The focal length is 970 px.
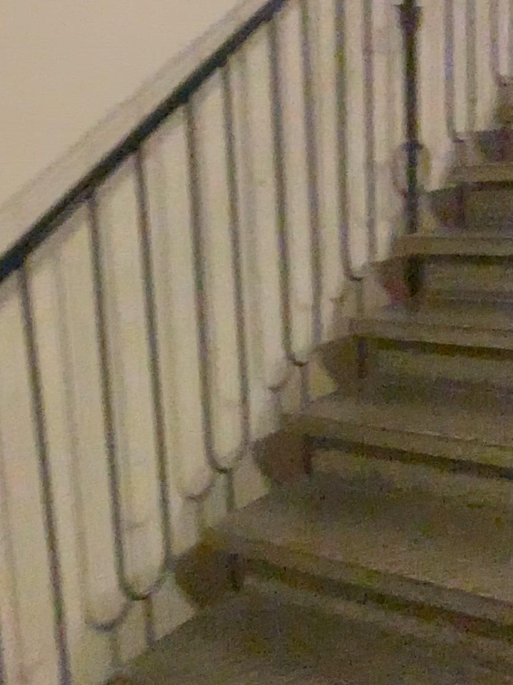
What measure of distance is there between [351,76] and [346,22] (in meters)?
0.14

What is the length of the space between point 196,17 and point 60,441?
3.18 ft

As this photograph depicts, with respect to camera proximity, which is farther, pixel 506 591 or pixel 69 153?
pixel 69 153

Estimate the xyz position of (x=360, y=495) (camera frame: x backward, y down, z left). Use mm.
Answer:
(-2126, 334, -226)

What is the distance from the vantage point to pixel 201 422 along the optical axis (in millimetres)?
2251

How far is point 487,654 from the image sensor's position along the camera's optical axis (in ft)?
5.71

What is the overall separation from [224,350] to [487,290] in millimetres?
732

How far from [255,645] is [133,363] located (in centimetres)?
63

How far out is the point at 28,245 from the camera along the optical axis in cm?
180

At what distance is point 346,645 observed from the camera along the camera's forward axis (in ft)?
5.92

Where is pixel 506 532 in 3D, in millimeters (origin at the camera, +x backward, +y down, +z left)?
(-1913, 369, -485)

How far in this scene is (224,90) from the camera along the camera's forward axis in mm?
2234

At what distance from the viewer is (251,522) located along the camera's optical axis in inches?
81.4

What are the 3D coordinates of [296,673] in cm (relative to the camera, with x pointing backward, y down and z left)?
(-174, 59, -7)

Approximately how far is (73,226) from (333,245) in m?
0.93

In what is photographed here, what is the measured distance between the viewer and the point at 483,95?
324 centimetres

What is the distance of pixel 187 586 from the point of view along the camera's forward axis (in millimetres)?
2133

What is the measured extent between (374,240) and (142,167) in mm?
963

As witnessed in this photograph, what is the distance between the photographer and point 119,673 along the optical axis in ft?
6.46
